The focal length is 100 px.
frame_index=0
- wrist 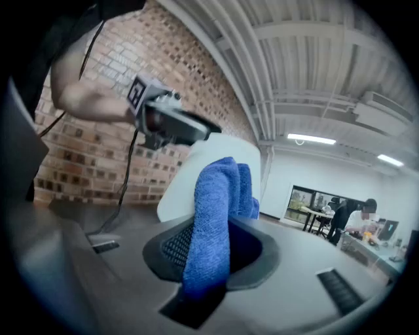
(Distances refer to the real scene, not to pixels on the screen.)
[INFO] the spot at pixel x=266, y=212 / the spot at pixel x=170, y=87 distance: 4.0 m.
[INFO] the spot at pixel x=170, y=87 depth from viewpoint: 0.6 m.
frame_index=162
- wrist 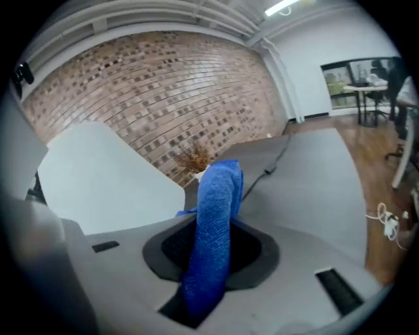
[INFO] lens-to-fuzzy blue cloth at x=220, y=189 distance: 0.1 m.
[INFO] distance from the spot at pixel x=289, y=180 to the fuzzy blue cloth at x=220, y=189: 0.3 m.
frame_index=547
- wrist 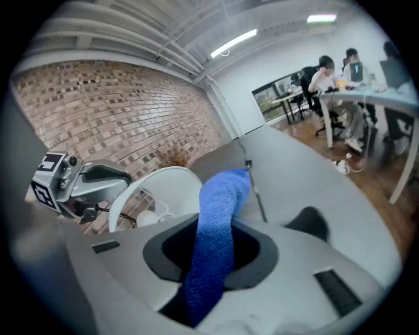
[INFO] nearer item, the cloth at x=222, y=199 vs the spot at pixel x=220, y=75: The cloth at x=222, y=199.
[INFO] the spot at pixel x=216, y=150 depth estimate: 1.0 m.
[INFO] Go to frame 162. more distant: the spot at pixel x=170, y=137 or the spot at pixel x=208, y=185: The spot at pixel x=170, y=137.
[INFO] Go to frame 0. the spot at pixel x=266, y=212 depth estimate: 3.0 m.
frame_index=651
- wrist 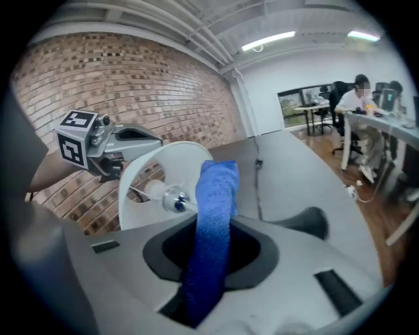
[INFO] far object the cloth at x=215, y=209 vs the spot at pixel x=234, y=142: The spot at pixel x=234, y=142.
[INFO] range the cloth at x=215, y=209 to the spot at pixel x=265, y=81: 3.9 m.
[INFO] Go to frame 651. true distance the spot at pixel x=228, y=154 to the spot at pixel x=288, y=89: 3.6 m.
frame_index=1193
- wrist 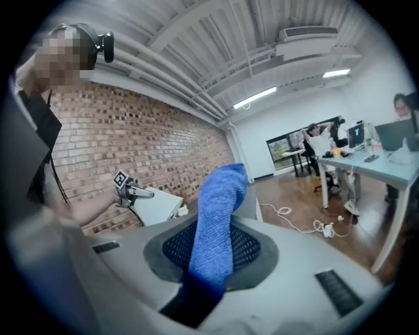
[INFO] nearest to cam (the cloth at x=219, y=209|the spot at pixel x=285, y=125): The cloth at x=219, y=209.
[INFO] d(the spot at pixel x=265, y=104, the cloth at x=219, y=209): 3.6 m.
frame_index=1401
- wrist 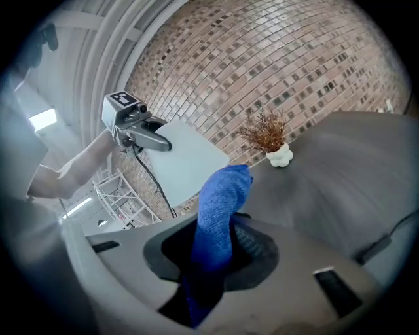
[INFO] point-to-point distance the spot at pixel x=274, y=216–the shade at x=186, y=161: 0.3 m.
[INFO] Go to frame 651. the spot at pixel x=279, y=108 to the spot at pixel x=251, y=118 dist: 1.0 m.
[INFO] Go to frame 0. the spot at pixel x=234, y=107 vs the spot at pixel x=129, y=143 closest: The spot at pixel x=129, y=143.
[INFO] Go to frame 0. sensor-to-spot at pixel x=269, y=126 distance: 2.2 m.
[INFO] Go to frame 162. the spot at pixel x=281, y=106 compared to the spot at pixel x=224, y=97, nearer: The spot at pixel x=224, y=97.
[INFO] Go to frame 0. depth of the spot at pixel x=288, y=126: 2.4 m.
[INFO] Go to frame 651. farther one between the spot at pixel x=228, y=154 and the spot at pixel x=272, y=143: The spot at pixel x=228, y=154.
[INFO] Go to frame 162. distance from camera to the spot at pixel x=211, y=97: 0.9 m.
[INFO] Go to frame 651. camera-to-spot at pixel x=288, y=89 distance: 2.1 m.
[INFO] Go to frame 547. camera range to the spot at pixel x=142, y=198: 0.6 m.
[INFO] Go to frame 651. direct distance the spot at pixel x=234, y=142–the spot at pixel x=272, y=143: 0.4 m.
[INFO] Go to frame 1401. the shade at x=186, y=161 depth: 0.2 m.
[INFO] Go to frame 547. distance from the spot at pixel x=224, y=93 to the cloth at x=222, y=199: 3.8 m.
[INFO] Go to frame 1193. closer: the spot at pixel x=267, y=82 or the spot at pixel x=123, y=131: The spot at pixel x=123, y=131.
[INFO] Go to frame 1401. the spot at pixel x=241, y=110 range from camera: 0.6 m.
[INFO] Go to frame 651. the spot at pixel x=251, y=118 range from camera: 3.0 m.
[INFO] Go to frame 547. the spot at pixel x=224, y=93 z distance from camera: 2.9 m.
